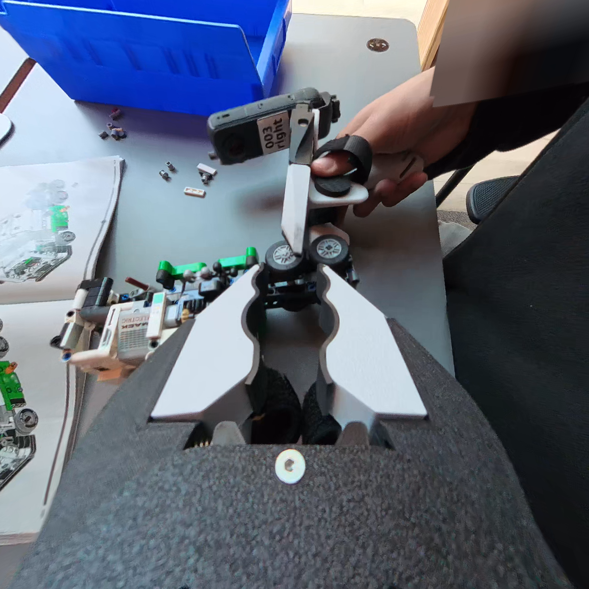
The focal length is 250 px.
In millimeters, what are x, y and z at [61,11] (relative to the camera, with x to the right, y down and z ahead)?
(-231, -280, 245)

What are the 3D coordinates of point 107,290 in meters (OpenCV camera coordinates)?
(-0.129, -0.003, 0.171)

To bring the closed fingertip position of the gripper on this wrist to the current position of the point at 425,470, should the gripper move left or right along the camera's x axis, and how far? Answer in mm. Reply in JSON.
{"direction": "right", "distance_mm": 26}

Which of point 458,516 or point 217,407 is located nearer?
point 458,516

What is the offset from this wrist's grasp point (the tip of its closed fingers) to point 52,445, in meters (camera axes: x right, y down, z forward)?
(-0.202, 0.140, 0.054)

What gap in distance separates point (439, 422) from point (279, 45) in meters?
0.465

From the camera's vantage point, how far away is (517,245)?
185 millimetres

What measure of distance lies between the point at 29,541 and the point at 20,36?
1.622 feet

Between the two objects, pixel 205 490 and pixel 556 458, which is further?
pixel 556 458

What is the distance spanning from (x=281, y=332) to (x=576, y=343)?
0.204 metres

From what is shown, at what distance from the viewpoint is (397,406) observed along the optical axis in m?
0.065

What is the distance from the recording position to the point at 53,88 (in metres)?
0.357

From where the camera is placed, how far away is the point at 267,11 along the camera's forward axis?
0.375m

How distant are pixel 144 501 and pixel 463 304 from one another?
0.269m

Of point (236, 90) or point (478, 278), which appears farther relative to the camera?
point (236, 90)

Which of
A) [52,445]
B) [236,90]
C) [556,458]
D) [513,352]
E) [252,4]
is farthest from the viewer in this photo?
[252,4]

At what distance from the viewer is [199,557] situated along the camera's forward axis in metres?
0.039

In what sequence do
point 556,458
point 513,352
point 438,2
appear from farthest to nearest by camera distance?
1. point 438,2
2. point 513,352
3. point 556,458

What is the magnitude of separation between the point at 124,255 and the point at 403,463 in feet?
1.026

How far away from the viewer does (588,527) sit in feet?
0.453

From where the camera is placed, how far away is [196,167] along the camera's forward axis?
310mm

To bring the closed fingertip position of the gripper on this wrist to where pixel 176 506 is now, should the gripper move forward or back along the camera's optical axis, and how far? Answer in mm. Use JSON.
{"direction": "back", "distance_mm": 108}

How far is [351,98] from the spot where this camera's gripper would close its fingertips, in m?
0.337

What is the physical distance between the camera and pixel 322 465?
0.050m

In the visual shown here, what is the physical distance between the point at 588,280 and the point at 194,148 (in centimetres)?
39.2

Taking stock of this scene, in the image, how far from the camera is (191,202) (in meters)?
0.293

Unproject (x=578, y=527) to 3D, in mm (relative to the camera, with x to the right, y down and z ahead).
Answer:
(164, 135, 143)
